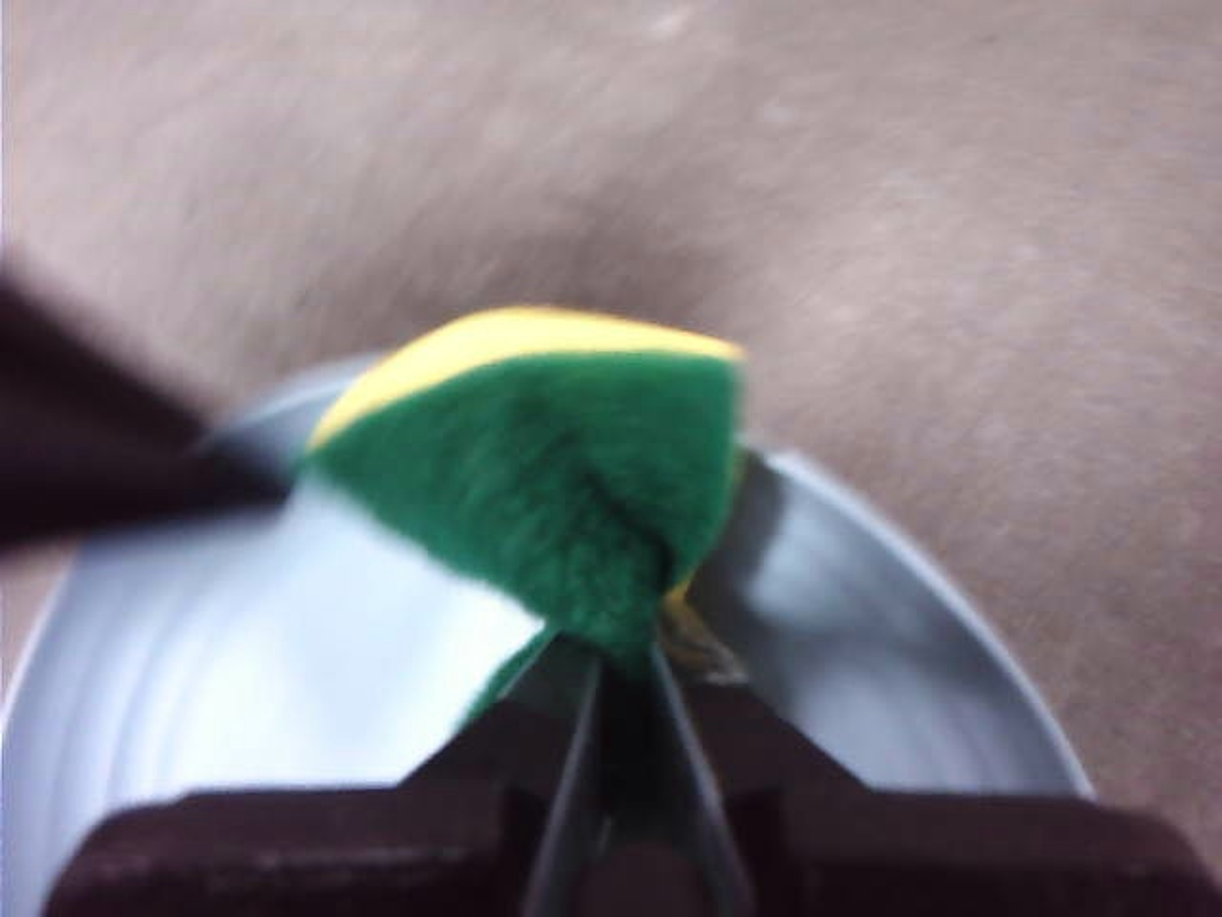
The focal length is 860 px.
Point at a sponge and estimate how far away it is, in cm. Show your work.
Location: (545, 447)
Edges: (397, 354), (716, 536)
Size in the image = √((716 − 397)² + (536 − 354)²) = 367 px
Real size ≈ 5.6 cm
Distance = focal length × real size ÷ size in the image = 860 × 5.6 ÷ 367 = 13.1 cm
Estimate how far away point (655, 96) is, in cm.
34.5
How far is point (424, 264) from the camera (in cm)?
32.9
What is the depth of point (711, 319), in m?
0.306
